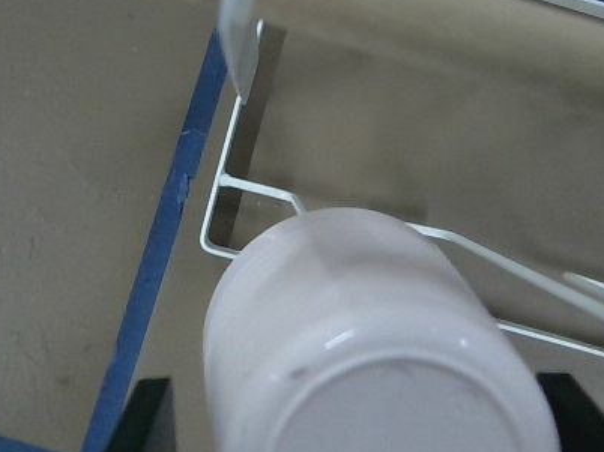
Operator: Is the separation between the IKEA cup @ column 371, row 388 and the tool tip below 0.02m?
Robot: No.
